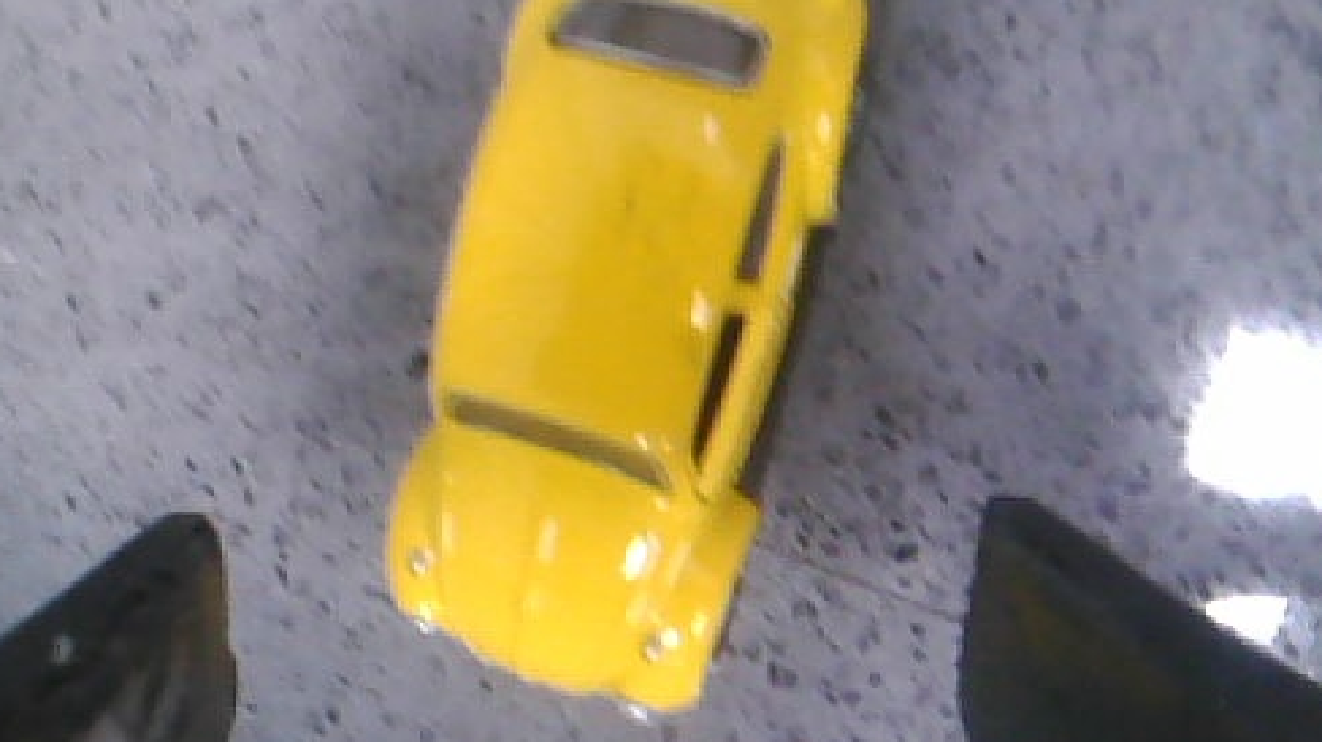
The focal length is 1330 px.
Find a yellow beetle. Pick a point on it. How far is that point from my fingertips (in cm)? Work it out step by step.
Where the fingertips would meet: at (579, 666), depth ≈ 11.6 cm
Yellow beetle: at (656, 163), depth ≈ 15.3 cm
Ahead = object depth − fingertip depth = 15.3 − 11.6 = 3.7 cm
Right of the fingertips ≈ 0.9 cm
Down from the fingertips ≈ -4.7 cm
Total distance = √(ahead² + right² + down²) = √(3.7² + 0.9² + (-4.7)²) = 6.0 cm
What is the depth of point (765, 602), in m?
0.187
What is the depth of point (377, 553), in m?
0.204
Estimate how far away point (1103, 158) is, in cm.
17.4
